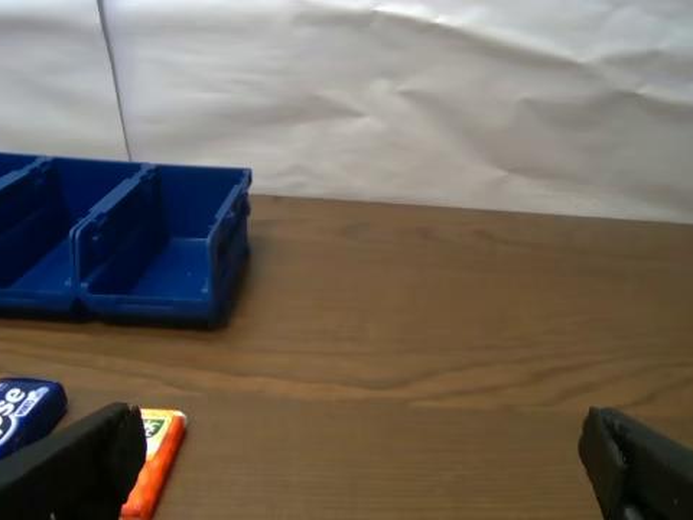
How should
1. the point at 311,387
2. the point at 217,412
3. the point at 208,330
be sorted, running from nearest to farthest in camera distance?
the point at 217,412 → the point at 311,387 → the point at 208,330

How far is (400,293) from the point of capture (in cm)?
44.4

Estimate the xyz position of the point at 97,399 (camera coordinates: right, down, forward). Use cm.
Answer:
(-16.4, 9.2, 31.6)

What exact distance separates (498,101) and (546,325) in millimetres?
280

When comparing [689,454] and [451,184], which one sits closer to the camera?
[689,454]

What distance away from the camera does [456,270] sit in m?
0.49

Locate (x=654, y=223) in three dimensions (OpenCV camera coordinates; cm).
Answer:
(42.1, -5.0, 62.5)

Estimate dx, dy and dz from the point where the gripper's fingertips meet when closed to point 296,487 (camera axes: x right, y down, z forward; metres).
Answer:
(-0.033, 0.098, 0.168)

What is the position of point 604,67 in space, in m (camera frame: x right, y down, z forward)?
(0.295, -0.220, 0.527)

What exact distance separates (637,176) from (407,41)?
346 millimetres

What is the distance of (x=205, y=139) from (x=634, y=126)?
522mm

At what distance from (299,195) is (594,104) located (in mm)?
375

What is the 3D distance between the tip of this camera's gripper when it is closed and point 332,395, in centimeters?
23.9

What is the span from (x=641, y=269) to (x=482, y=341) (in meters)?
0.26

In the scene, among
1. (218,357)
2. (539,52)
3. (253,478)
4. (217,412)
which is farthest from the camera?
(539,52)

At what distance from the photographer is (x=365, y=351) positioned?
0.37 metres

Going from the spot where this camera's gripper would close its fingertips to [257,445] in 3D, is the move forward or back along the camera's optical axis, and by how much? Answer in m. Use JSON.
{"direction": "forward", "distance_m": 0.192}

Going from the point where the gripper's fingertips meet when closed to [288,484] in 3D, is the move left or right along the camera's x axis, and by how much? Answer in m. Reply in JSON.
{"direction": "left", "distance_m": 0.038}

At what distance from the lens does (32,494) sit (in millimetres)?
69

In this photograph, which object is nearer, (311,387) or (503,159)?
(311,387)

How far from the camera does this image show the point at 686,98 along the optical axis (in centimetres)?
54.1

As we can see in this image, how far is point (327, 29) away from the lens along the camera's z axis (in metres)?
0.52

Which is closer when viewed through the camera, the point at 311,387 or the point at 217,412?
the point at 217,412

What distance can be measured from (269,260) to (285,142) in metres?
0.17

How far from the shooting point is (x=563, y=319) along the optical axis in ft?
1.38

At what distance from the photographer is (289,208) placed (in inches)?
23.35

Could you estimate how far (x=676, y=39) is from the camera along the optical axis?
1.674ft
